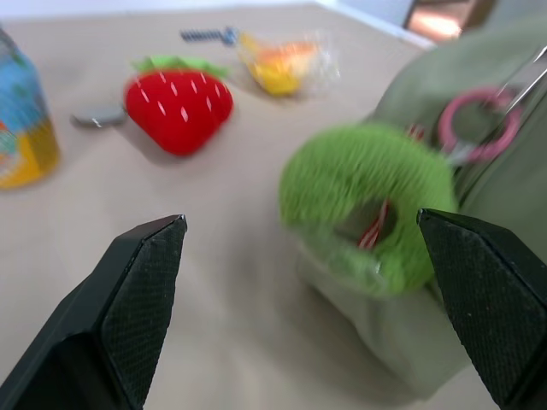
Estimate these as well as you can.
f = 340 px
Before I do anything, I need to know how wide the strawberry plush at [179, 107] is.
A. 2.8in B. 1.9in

A

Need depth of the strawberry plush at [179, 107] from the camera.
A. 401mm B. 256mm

B

